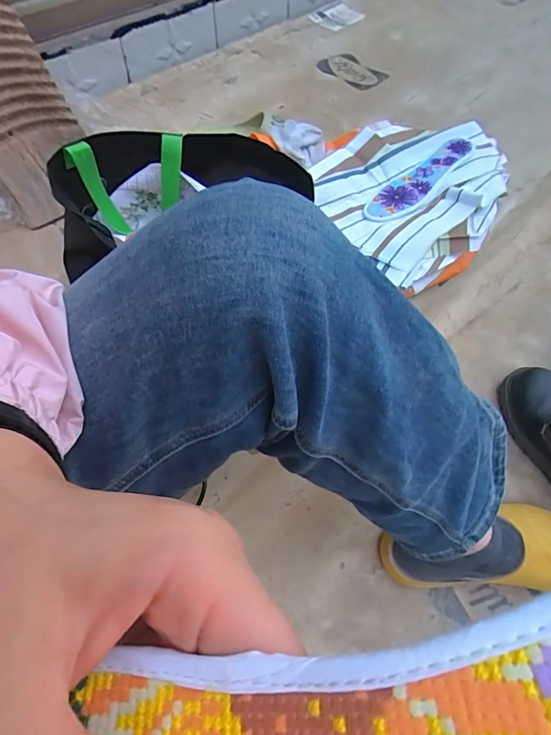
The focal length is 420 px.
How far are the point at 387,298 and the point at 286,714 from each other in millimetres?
217

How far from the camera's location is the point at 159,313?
20.5cm

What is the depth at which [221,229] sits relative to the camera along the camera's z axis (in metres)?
0.201

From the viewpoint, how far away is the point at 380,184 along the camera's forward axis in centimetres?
70.0

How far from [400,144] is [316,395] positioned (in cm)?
68.1

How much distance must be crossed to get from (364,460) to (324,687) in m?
0.222

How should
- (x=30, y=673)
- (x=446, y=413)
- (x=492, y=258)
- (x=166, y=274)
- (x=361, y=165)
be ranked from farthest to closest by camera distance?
(x=492, y=258)
(x=361, y=165)
(x=446, y=413)
(x=166, y=274)
(x=30, y=673)

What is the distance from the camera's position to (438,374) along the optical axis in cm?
31.3

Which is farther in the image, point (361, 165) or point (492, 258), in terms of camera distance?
point (492, 258)

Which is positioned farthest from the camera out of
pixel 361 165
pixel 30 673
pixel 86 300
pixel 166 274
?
pixel 361 165

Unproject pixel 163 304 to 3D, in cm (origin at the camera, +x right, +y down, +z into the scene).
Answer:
(-5.5, -3.1, 20.4)

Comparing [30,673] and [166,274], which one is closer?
[30,673]

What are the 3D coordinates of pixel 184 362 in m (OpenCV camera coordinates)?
(-0.047, -0.002, 0.214)

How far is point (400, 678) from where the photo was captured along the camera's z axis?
0.266 feet

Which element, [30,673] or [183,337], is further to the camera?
[183,337]

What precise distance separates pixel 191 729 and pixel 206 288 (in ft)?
0.524

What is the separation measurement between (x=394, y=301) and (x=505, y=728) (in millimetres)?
218

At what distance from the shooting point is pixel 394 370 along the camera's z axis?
0.918 ft

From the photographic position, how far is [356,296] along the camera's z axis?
0.760 ft

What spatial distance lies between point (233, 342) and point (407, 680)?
152mm

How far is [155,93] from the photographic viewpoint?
0.924m

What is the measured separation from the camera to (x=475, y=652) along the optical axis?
78 millimetres

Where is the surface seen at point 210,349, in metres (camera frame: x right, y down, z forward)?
(-0.033, -0.009, 0.211)
